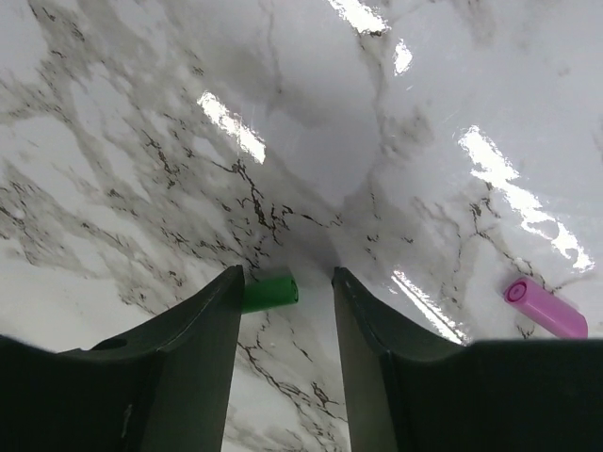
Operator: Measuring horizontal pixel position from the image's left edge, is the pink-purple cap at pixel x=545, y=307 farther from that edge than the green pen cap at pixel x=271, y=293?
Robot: Yes
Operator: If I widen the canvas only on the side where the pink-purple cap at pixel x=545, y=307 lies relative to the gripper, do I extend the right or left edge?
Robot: Right
